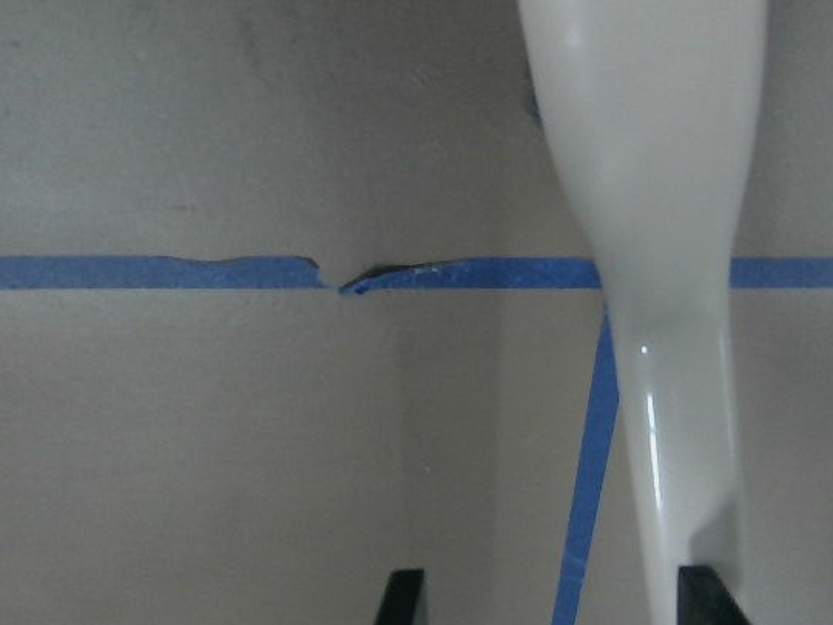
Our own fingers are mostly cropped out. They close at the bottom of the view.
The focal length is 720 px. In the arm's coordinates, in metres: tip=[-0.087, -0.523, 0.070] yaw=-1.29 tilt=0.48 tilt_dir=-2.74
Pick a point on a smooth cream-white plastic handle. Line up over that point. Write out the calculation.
Smooth cream-white plastic handle: at (645, 60)
Going straight down, the gripper lands at: (518, 399)
Gap right in the image ≈ 0.015 m
Gap up in the image ≈ 0.111 m
Image right, in the arm's axes = (cos(yaw), sin(yaw)) = (cos(-1.29), sin(-1.29)) = (0.277, -0.961)
Image up, in the arm's axes = (-sin(yaw), cos(yaw)) = (0.961, 0.277)
Move = gap right × image right + gap up × image up = 0.015 × (0.277, -0.961) + 0.111 × (0.961, 0.277) = (0.111, 0.016) m
Target = tip + move = (-0.087, -0.523) + (0.111, 0.016) = (0.024, -0.507) m
Distance to move = √(0.111² + 0.016²) = 0.112 m
Lined up before moving (within 0.02 m)? 0.112 ≥ 0.02, so no
